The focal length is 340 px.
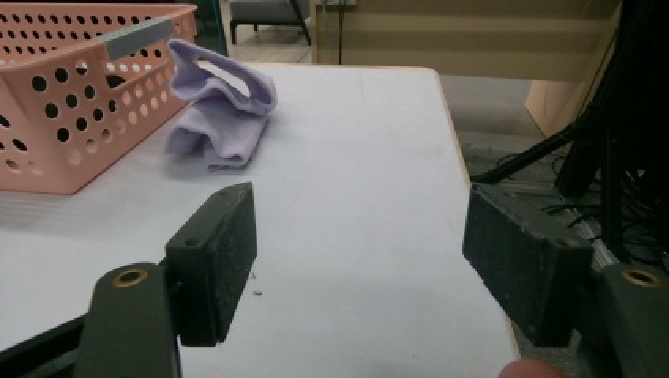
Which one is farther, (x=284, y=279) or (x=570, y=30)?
(x=570, y=30)

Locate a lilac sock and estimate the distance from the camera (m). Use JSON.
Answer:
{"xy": [224, 107], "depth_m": 0.256}

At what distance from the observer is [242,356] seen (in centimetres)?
13.1

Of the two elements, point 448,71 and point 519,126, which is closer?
point 448,71

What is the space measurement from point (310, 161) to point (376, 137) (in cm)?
6.2

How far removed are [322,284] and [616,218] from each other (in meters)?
1.25

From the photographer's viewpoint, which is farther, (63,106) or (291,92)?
(291,92)

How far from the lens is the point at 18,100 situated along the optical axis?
0.18 metres

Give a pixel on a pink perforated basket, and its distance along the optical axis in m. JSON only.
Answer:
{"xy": [48, 148], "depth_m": 0.197}

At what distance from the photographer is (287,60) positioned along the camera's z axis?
2756mm

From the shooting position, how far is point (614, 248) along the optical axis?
40.55 inches

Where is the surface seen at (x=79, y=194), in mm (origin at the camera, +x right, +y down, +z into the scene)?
(-165, 4, 221)

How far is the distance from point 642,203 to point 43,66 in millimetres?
1472

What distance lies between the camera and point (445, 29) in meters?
1.39

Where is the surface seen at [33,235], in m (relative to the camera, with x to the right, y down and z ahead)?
(-0.168, 0.026, 0.191)

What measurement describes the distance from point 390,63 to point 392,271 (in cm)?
146.6

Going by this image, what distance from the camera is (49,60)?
0.18 m

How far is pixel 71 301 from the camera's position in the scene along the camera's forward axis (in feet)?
0.51

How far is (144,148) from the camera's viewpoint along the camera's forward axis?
0.883 feet
